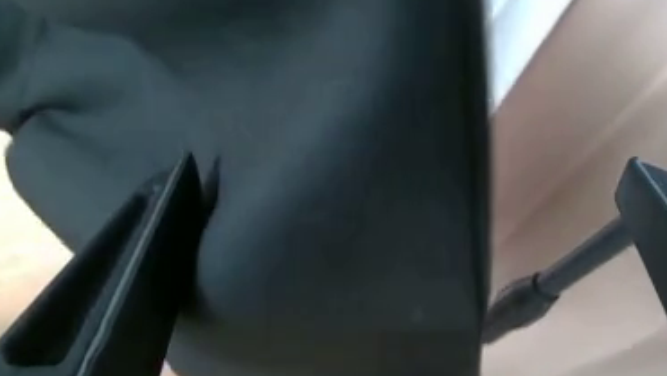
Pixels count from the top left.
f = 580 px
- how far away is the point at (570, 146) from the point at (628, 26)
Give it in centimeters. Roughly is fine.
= 17
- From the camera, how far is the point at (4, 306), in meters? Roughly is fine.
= 1.11
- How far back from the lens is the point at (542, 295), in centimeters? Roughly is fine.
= 39
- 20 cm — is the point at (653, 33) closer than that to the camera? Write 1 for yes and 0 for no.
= 0
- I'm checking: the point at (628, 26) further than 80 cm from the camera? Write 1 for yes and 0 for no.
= 0
